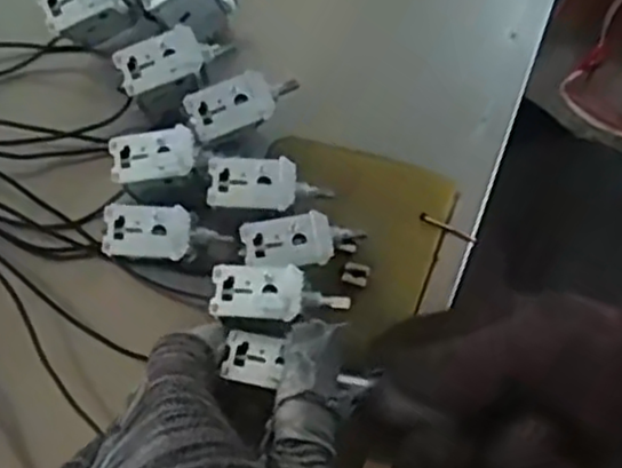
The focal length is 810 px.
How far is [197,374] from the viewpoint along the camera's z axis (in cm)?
30.4

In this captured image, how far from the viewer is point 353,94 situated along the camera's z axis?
73.0 cm

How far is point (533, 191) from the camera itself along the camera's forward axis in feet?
1.924

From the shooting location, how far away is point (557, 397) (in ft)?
1.073

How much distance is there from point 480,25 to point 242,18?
0.650ft

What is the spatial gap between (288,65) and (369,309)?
369mm

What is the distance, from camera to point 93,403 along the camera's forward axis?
1.412 ft

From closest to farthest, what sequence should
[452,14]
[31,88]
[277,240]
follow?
[277,240] → [31,88] → [452,14]

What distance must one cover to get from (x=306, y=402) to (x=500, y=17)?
0.443 metres

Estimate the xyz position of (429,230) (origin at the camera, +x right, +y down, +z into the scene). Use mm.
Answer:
(60, -2, 418)

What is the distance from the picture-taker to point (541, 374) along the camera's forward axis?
321mm

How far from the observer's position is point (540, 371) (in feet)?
1.051

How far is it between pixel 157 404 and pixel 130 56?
0.168 meters

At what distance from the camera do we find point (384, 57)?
70.7 cm

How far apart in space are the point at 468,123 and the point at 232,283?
1.452ft

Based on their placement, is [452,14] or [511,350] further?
[452,14]

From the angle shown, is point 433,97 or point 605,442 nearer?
point 605,442

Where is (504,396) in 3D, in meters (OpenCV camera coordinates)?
(0.077, 0.064, 0.323)

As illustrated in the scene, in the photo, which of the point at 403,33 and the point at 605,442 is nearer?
the point at 605,442

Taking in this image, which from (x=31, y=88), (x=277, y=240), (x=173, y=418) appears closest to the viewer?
(x=173, y=418)

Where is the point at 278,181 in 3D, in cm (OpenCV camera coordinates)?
(-1.5, -2.3, 36.0)

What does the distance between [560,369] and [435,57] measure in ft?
1.406

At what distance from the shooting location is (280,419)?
30.9 centimetres
